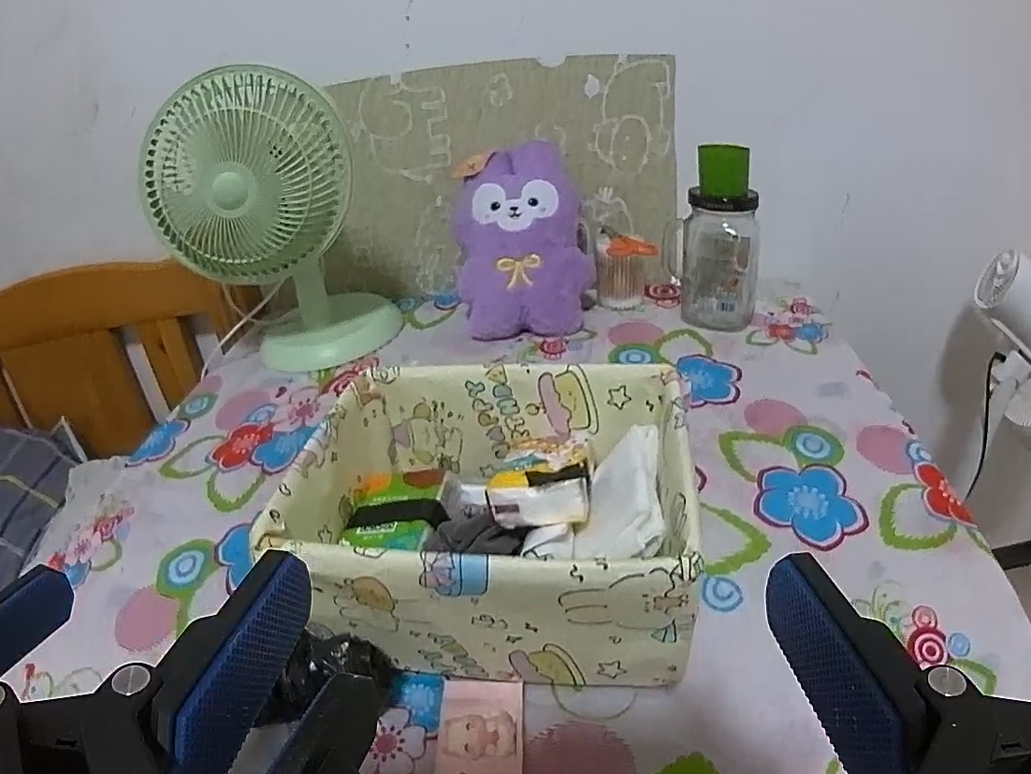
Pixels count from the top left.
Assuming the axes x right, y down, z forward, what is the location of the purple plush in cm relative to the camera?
(-1.4, -12.0, 57.2)
